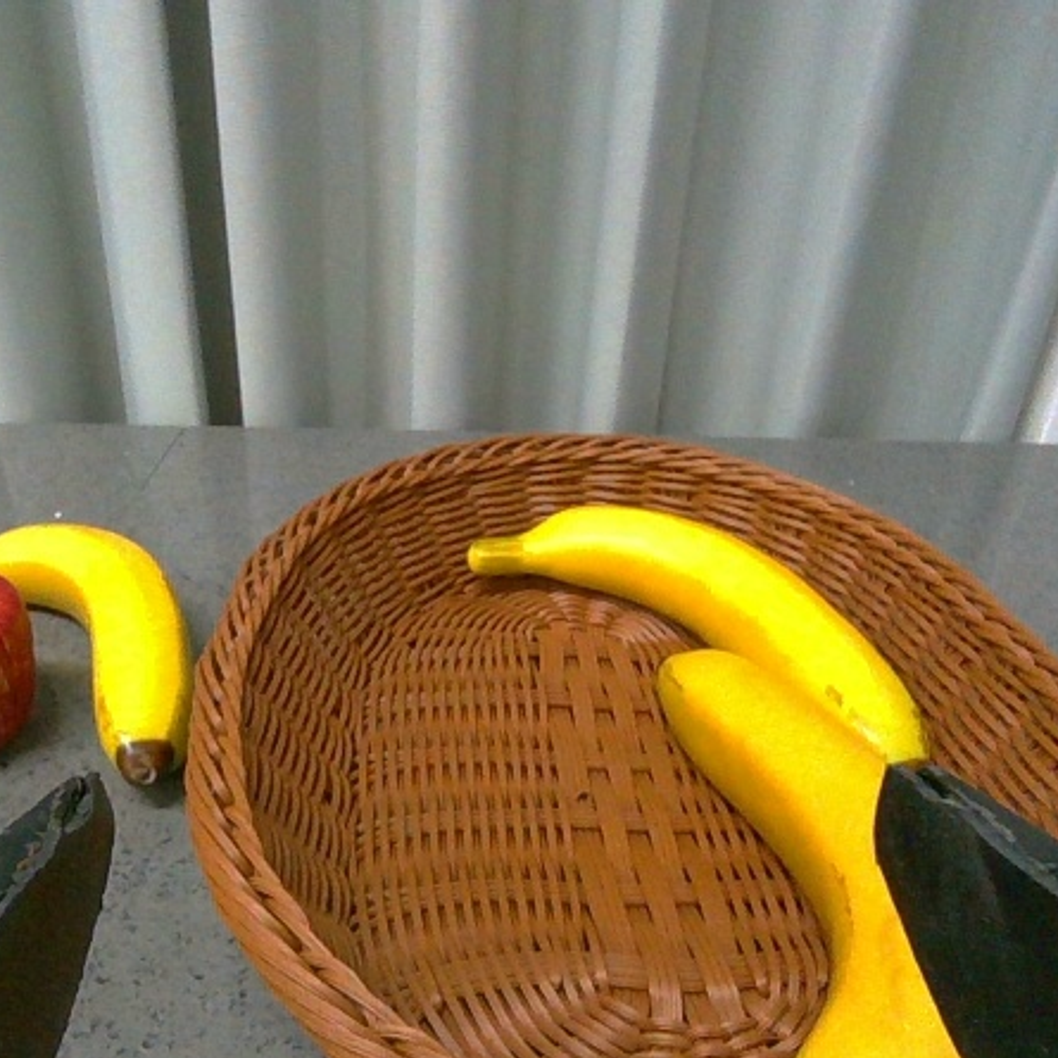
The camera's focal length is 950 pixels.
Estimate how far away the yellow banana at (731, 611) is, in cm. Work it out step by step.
Real size ≈ 15.8 cm
Edge pixels: (538, 524), (906, 691)
Size in pixels = √((906 - 538)² + (691 - 524)²) = 404 px
Depth = focal length · real size / size in pixels = 950 · 15.8 / 404 = 37.2 cm
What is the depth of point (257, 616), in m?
0.31
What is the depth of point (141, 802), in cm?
32.4
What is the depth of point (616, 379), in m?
0.63
